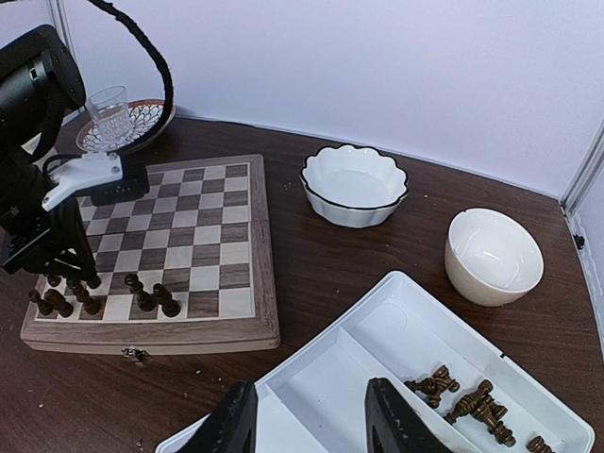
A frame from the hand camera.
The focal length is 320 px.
In this photo, of the surface at <500, 297> and the surface at <411, 247>, the one closer to the camera is the surface at <500, 297>.
Measured in 3D, the distance from the surface at <299, 192> to the surface at <500, 297> is 11.4 inches.
Relative to the camera, the surface at <105, 318> sits at a depth of 10.4 inches.
